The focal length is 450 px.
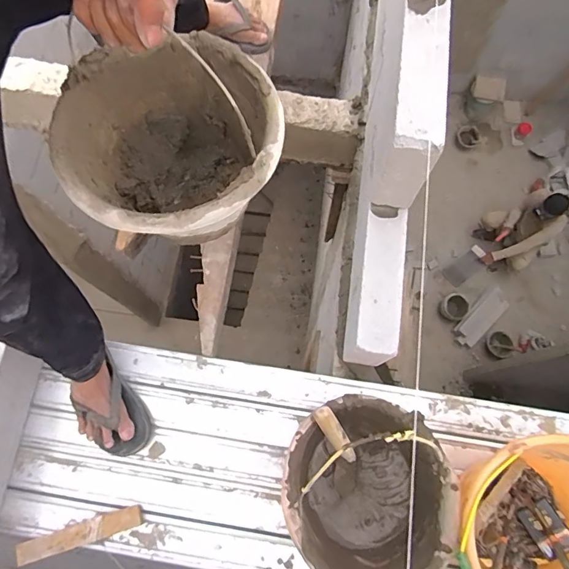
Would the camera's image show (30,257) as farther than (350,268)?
No

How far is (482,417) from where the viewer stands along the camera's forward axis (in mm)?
950

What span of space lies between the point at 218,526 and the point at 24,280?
0.60 metres

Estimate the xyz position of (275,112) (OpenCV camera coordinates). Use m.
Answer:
(-0.010, -0.197, 0.511)

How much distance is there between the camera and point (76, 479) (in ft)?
2.98

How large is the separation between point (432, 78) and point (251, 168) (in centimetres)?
37.7

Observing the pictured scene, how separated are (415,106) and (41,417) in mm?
939

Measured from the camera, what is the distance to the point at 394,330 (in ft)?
2.58

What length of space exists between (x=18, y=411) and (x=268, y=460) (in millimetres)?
520

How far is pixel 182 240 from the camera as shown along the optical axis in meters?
0.59

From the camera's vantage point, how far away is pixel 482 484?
707mm

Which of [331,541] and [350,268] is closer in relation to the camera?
[331,541]

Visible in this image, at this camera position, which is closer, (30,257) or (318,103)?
(30,257)

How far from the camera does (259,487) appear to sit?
2.963ft

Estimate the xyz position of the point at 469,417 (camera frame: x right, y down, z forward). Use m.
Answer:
(0.393, 0.282, 0.949)

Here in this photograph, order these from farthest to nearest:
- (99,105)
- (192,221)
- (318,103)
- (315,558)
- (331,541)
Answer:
(318,103)
(331,541)
(315,558)
(99,105)
(192,221)

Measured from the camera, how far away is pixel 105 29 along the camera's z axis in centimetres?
37.7

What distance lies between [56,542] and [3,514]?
0.12m

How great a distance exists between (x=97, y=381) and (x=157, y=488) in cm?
25.0

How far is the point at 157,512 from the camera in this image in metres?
0.89

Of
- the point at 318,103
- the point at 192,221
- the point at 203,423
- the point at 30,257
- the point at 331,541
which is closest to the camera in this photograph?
the point at 192,221

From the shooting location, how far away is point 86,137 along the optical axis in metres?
0.55

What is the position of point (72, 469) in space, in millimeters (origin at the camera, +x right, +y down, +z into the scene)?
(-435, 378, 913)
